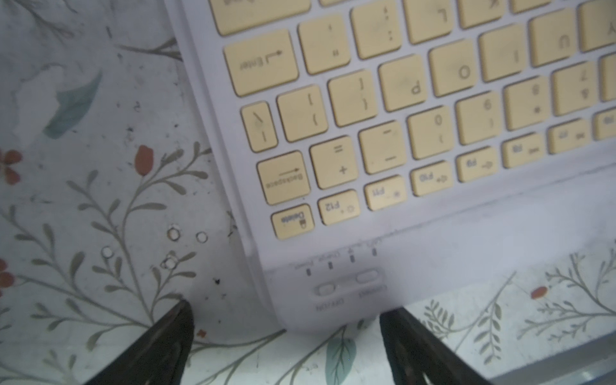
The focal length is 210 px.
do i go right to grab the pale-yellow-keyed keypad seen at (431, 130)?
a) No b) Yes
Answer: b) Yes
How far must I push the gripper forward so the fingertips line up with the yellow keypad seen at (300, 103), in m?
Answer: 0.015 meters
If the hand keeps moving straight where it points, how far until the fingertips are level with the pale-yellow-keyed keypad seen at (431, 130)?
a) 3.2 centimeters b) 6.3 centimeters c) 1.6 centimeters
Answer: c) 1.6 centimeters
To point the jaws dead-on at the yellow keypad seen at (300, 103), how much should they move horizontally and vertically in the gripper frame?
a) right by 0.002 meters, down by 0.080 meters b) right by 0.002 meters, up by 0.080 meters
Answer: b) right by 0.002 meters, up by 0.080 meters
